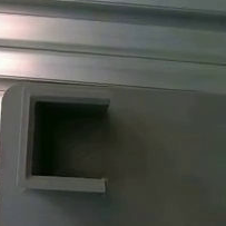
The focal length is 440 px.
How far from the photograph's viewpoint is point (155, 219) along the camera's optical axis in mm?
201

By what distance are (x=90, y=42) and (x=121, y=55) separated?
0.053 feet

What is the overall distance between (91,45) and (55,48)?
18 mm

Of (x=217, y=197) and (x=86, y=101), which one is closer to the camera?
(x=86, y=101)

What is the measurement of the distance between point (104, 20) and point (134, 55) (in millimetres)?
22

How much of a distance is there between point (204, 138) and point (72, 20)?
3.31 inches

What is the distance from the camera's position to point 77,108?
0.185 meters

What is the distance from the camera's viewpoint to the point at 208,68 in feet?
0.724

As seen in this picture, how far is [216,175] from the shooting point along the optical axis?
0.679 ft

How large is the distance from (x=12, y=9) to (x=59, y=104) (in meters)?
0.069

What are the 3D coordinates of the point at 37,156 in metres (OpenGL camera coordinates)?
(-0.031, -0.017, -0.176)

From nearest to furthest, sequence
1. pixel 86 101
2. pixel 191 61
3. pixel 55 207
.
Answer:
pixel 86 101
pixel 55 207
pixel 191 61

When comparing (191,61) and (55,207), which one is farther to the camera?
(191,61)

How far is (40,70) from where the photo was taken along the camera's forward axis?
21.3 cm

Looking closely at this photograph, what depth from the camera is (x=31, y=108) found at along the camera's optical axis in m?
0.166

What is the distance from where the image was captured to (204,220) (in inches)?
8.02

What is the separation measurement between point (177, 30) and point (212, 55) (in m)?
0.020

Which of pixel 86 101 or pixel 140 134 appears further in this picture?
pixel 140 134

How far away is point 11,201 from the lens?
0.196 meters

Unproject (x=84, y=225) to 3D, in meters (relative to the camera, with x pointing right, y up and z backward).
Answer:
(-0.013, -0.051, -0.198)

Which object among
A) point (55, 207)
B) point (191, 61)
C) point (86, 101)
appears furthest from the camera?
point (191, 61)

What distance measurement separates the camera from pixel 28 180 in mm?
159

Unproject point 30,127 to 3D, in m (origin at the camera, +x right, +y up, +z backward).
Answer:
(-0.031, -0.005, -0.164)
